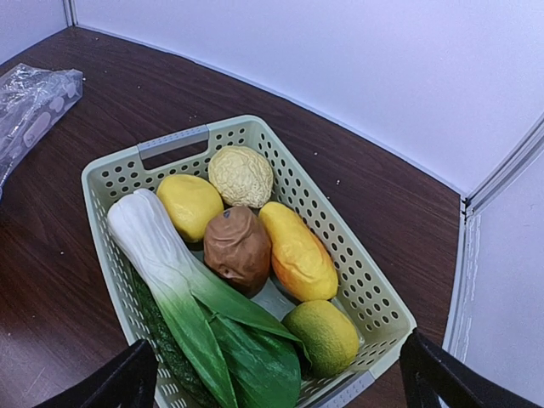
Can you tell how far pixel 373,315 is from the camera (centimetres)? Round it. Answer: 26 cm
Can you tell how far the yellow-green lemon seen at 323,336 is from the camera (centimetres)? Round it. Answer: 21 cm
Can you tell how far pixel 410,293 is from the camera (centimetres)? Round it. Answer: 32 cm
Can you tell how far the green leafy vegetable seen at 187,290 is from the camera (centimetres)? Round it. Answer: 21 cm
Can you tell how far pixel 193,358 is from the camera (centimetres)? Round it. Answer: 19 cm
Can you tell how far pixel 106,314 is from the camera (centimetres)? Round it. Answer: 24 cm
